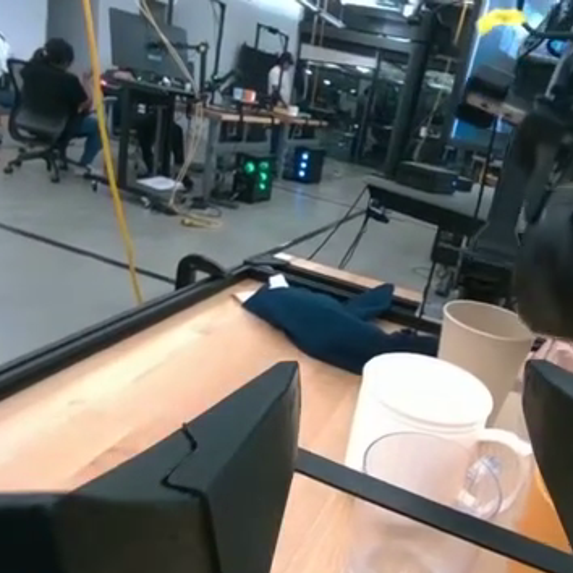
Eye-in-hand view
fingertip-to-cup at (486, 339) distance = 307 millimeters
